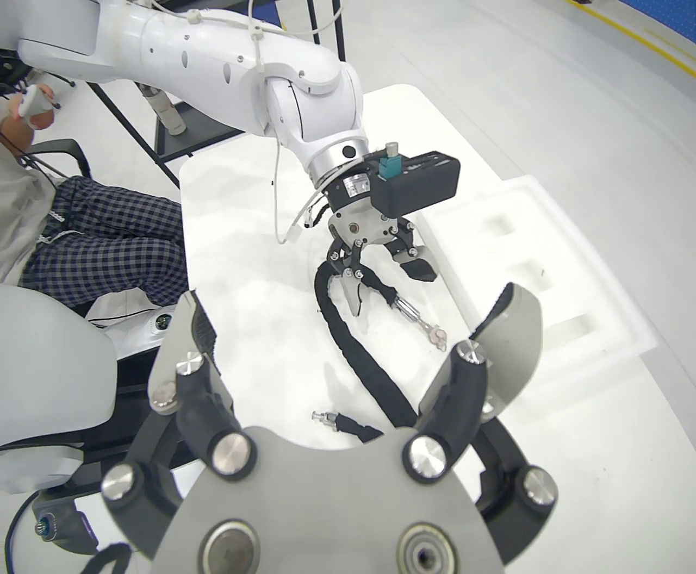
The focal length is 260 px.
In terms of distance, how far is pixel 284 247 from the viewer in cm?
46.4

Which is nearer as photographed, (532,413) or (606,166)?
(532,413)

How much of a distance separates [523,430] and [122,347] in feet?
3.022

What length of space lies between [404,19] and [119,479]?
2.772 metres

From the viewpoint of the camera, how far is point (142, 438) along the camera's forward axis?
0.232ft

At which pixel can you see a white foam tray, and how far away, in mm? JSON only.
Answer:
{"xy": [571, 261], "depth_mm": 356}

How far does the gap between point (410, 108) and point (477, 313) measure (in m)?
0.485

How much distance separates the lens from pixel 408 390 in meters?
0.346

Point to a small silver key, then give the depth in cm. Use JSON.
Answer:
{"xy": [436, 336], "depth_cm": 36.9}

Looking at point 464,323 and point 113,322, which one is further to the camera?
point 113,322

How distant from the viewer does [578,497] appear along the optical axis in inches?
10.57

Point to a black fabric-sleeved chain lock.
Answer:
[353,348]

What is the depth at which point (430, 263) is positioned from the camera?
0.304m

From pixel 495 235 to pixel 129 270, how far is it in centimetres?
78.6

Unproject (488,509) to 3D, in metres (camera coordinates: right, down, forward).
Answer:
(0.039, 0.062, 0.063)

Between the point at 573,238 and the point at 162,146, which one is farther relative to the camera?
the point at 162,146

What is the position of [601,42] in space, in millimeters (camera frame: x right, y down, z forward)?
(1848, -1637, 1563)

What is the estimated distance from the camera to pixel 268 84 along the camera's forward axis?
9.49 inches

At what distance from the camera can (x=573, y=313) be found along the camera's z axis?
329 mm

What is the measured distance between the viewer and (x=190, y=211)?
525 millimetres
